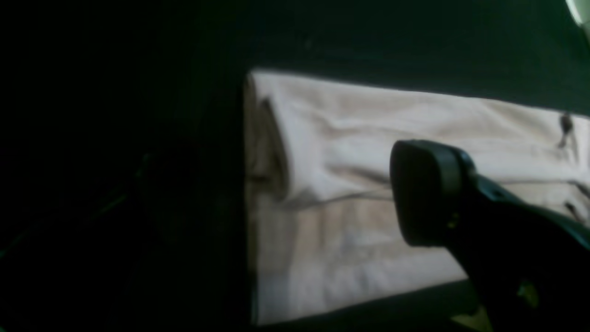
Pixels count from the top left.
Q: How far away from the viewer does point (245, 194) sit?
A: Approximately 165mm.
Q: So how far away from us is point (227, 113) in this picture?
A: Approximately 168mm.
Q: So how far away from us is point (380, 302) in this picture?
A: Approximately 189mm.
